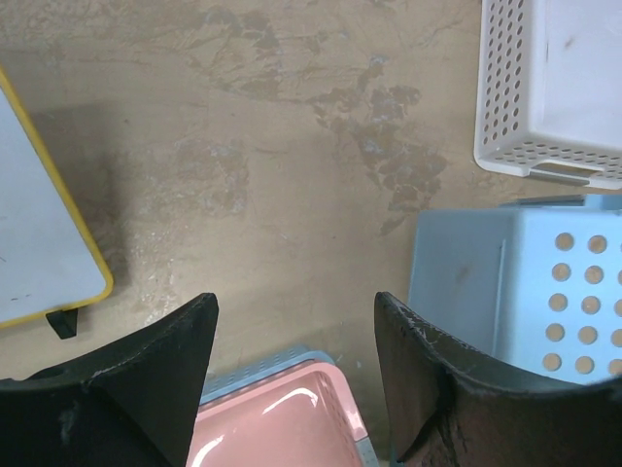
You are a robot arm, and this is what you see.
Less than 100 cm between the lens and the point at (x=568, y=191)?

Yep.

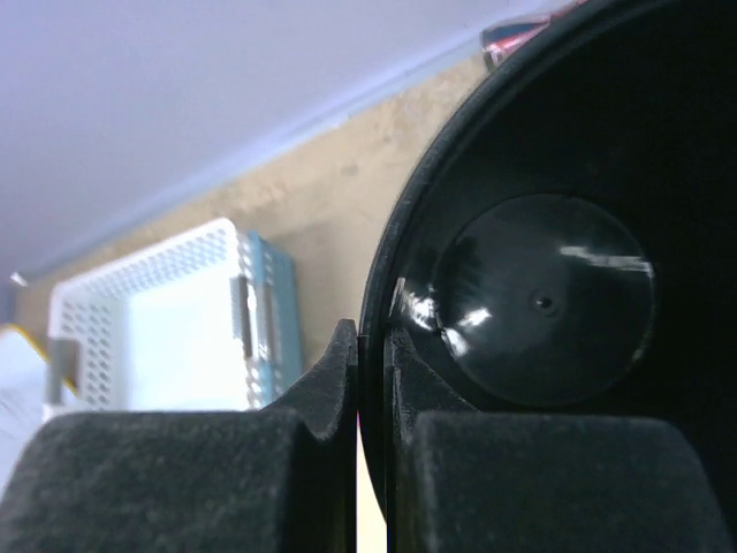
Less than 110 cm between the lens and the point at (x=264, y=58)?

Yep.

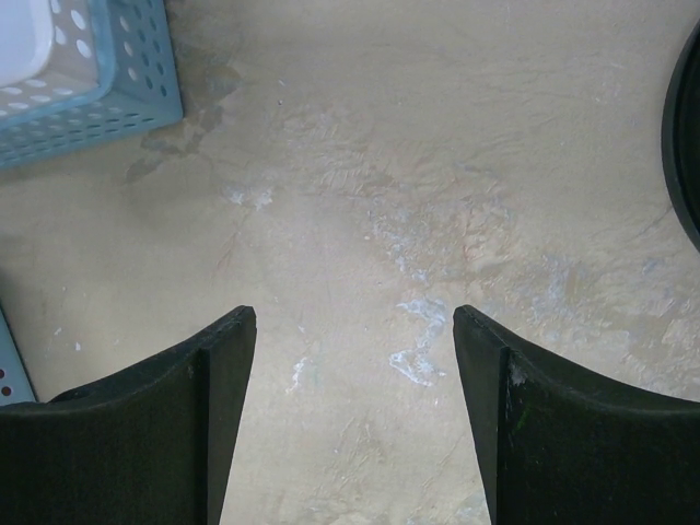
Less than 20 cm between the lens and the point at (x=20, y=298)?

Nope.

